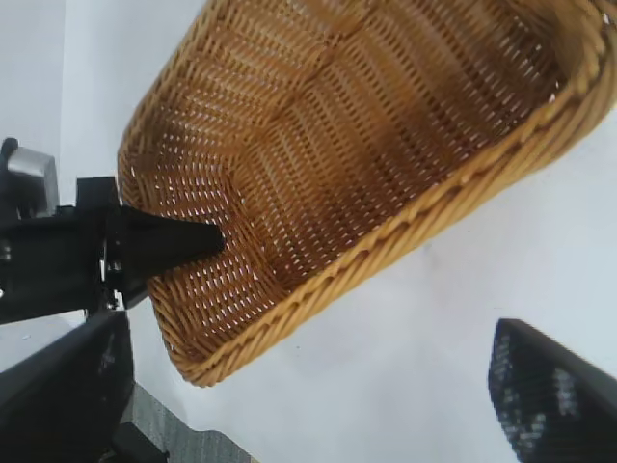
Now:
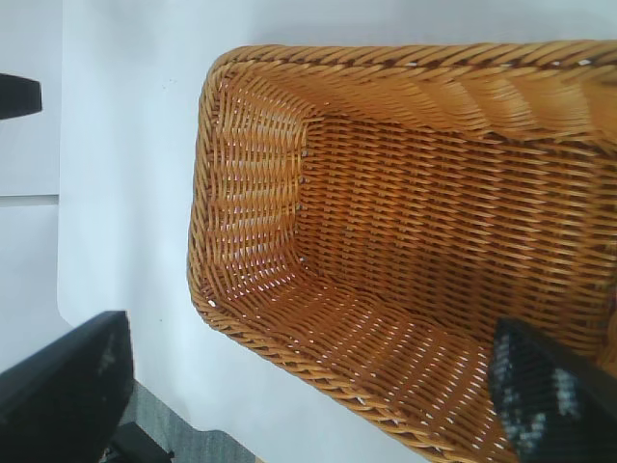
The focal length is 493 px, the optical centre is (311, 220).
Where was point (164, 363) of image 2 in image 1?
[161, 362]
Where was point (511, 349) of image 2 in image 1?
on the gripper
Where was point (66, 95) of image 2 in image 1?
[65, 92]
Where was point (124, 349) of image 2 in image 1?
on the gripper
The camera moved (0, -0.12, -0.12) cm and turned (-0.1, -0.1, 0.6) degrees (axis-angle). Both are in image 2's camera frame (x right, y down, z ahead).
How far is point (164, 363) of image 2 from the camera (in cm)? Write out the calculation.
Match in image 1: (161, 362)
Lens distortion: small
Corrected for the turn = (161, 362) rotated by (0.1, 0.1, -0.6) degrees = (164, 363)
Shift in x = 164 − 164 = 0 px, too small to triangulate
Depth ≈ 52.1 cm
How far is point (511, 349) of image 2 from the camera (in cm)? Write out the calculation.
Match in image 1: it moves with the camera, so can't triangulate
Depth ≈ 11.1 cm
